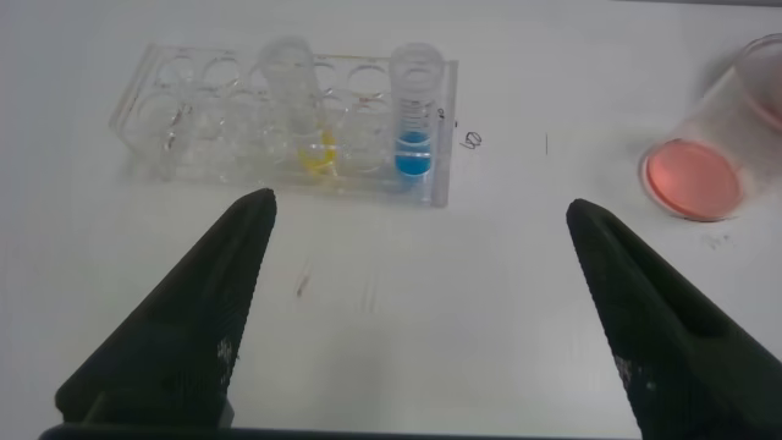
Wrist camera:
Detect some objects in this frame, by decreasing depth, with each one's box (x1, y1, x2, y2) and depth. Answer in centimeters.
1. clear cup with red liquid: [640, 34, 782, 221]; 32.2 cm
2. tube with yellow liquid: [259, 37, 336, 175]; 23.0 cm
3. tube with blue liquid: [390, 43, 445, 177]; 22.0 cm

